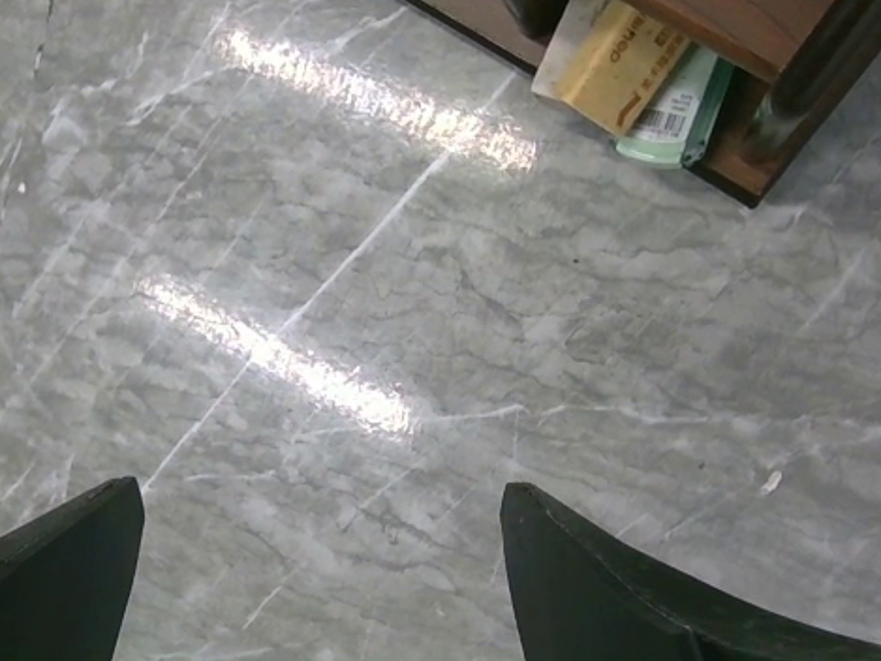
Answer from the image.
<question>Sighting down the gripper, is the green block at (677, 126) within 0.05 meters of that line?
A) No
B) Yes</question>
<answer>A</answer>
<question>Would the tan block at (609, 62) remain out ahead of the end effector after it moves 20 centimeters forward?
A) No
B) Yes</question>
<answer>A</answer>
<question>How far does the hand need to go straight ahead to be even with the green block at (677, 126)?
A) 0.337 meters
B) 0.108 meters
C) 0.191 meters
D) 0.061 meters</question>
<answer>B</answer>
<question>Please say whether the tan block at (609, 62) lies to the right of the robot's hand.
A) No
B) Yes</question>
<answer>B</answer>
